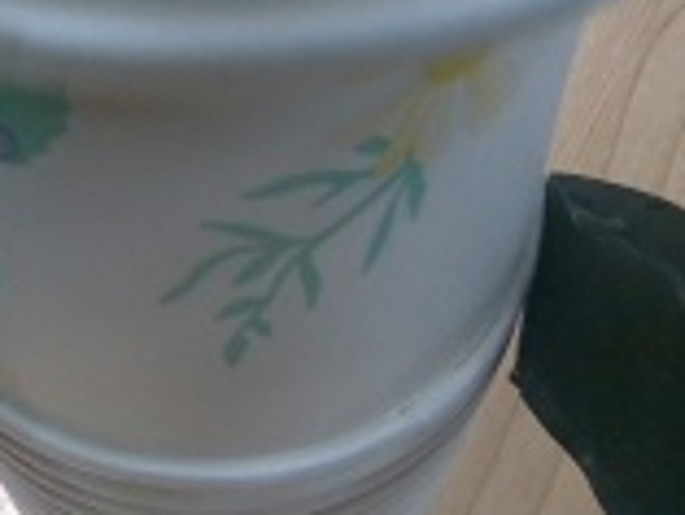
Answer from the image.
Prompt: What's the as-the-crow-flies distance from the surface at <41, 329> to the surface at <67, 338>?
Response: 0.2 centimeters

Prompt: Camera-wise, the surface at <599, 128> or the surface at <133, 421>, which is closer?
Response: the surface at <133, 421>

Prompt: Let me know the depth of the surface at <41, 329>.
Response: 6.6 centimeters

